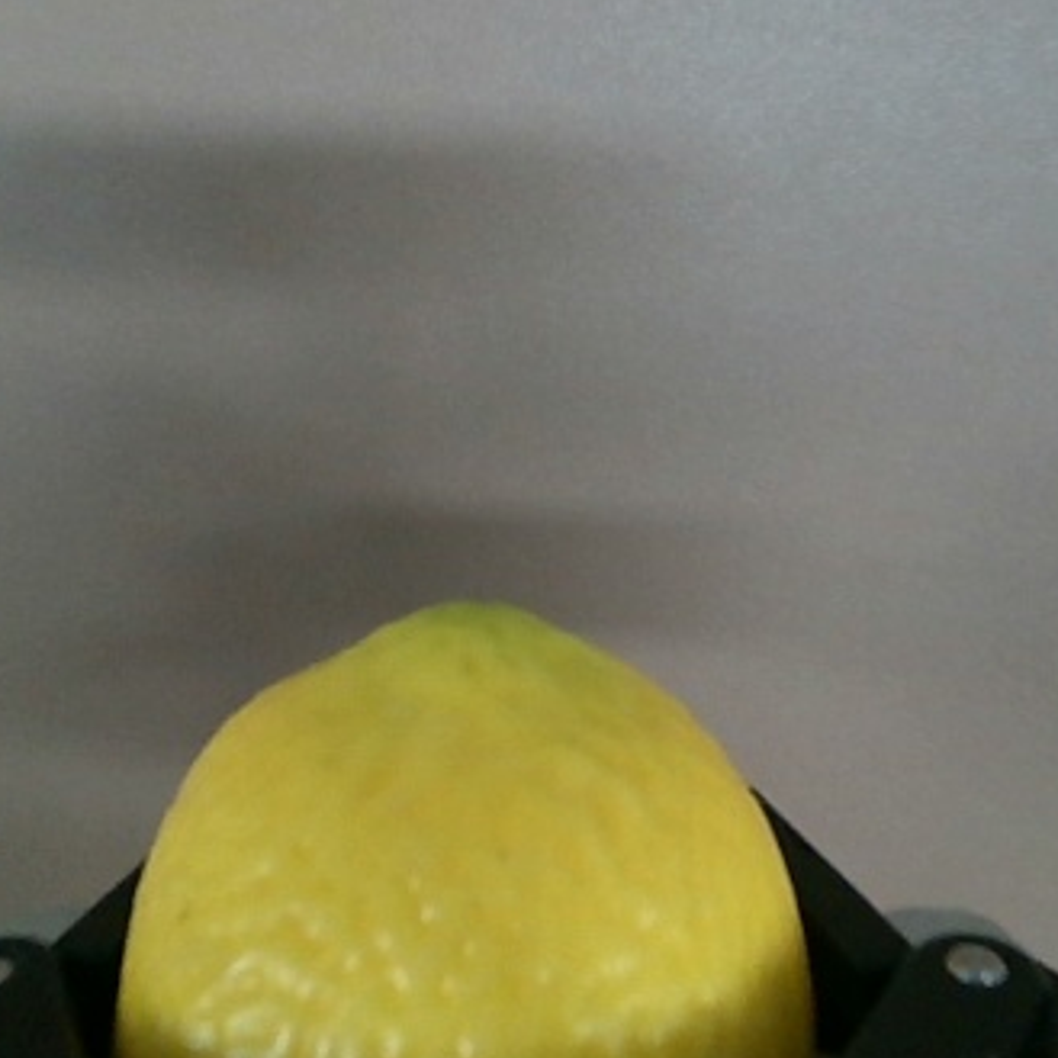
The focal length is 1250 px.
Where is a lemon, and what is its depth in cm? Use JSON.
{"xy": [467, 882], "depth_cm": 10.1}
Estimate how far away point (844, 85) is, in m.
0.247
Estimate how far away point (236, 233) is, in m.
0.253
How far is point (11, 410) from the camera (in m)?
0.259
